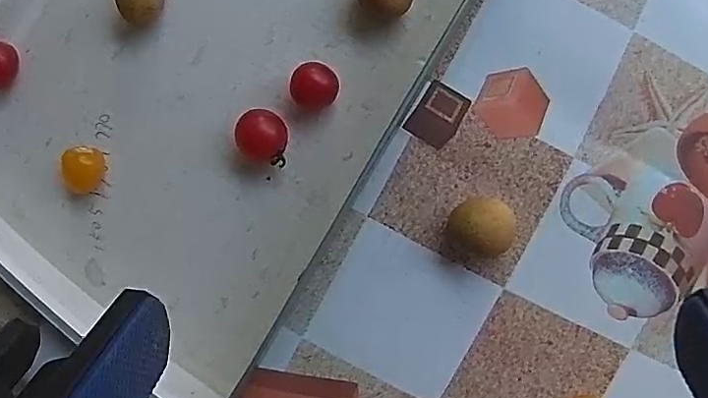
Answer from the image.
Prompt: Is the longan thinner than 0.07 m in width?
Response: Yep

Prompt: Which horizontal direction should the longan be moved so that it is in the centre of the image, not off to one side?
Response: Left

